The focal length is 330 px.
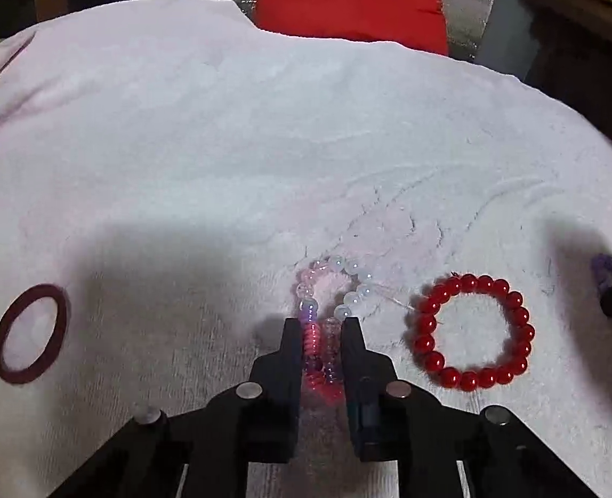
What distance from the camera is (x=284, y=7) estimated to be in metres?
0.489

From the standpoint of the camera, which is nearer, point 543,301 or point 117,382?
point 117,382

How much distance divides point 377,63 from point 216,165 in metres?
0.276

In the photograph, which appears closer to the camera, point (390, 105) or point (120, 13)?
point (390, 105)

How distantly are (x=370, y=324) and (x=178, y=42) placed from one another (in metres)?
0.401

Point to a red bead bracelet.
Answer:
(473, 329)

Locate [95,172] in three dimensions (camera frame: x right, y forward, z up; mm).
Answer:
(-146, 189, 52)

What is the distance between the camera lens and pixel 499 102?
33.4 cm

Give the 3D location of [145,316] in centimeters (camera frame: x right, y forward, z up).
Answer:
(-7.1, 13.1, -3.0)

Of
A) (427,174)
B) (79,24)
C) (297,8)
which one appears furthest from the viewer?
(297,8)

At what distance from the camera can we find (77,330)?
122 mm

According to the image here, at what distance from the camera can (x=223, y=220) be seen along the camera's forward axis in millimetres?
166

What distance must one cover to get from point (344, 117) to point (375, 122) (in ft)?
0.082

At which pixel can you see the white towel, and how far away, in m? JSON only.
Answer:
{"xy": [210, 155], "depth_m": 0.201}

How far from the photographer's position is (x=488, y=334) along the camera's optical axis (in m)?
0.131

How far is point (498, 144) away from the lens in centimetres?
24.8

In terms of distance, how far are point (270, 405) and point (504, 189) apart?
21.4 cm

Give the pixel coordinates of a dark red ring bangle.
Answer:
[29,334]

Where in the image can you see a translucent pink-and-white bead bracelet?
(336, 285)

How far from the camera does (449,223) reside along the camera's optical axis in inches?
6.86

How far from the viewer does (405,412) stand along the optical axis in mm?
68
